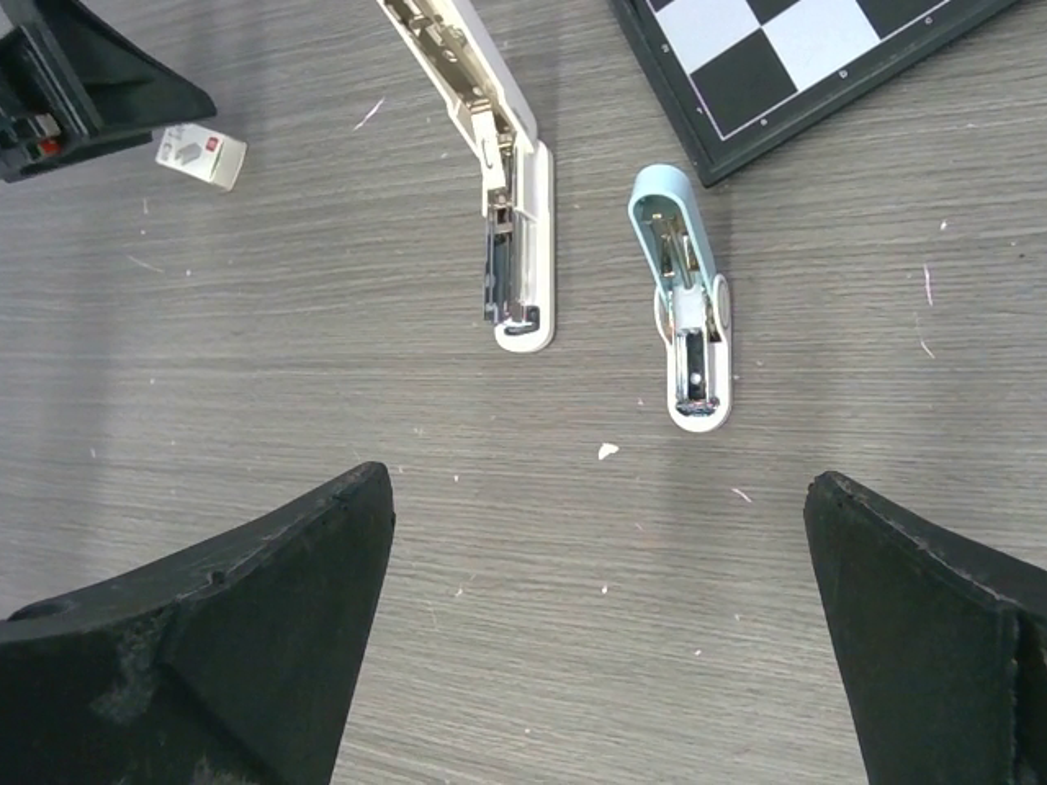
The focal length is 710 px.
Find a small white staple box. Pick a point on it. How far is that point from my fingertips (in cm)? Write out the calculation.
Where the fingertips would meet: at (597, 487), depth ≈ 14.9 cm
Small white staple box: at (198, 151), depth ≈ 43.3 cm
Ahead = object depth - fingertip depth = 43.3 - 14.9 = 28.4 cm
Right of the fingertips ≈ -25.2 cm
Down from the fingertips ≈ -17.3 cm
Distance = sqrt(ahead^2 + right^2 + down^2) = sqrt(28.4^2 + (-25.2)^2 + (-17.3)^2) = 41.7 cm
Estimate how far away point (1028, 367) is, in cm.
26.7
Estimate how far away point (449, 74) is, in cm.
29.9
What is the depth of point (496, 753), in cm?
33.5
